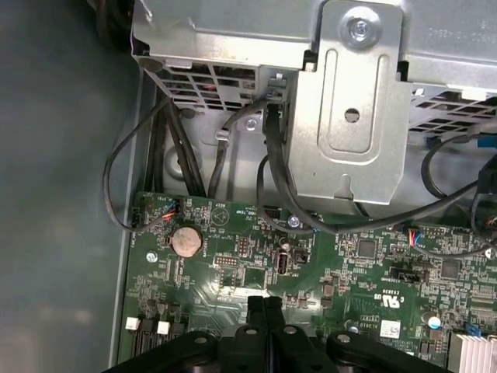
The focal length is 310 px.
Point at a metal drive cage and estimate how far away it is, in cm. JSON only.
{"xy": [349, 116], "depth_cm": 13.0}
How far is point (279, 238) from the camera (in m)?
0.211
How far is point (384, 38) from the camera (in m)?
0.128
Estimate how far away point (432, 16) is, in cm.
12.8
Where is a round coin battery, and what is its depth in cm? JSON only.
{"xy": [186, 241], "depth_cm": 20.5}
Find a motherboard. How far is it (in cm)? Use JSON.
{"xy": [365, 264], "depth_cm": 20.9}
